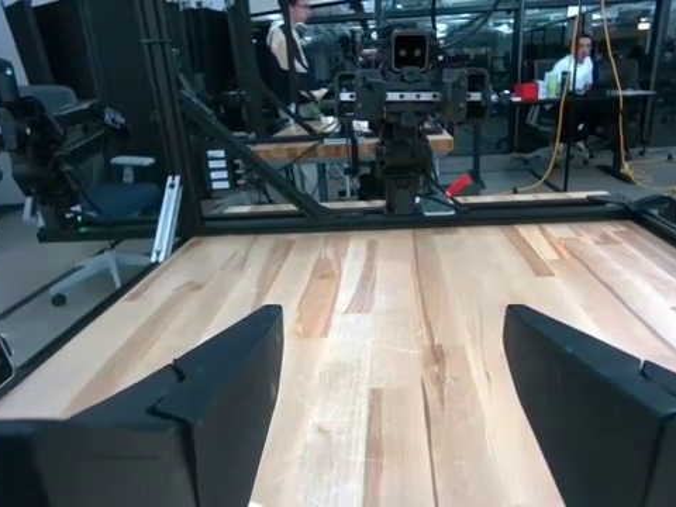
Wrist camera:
depth of the spot at pixel (13, 273) -> 122 in.
How far does the camera sit from the spot at pixel (337, 303)? -> 21 in.
Can you estimate how far the spot at pixel (13, 273) is from the spot at pixel (514, 134)? -> 162 in.
Find which of the spot at pixel (220, 51) and the spot at pixel (514, 134) lies farther from the camera. -> The spot at pixel (514, 134).
From the camera's viewpoint, is the spot at pixel (349, 320) closer in than the spot at pixel (345, 272)? Return a boolean. -> True
depth from camera for the spot at pixel (464, 216) -> 29 in.
Q: distance between the spot at pixel (345, 272) and the spot at pixel (349, 320)? -> 5 in.
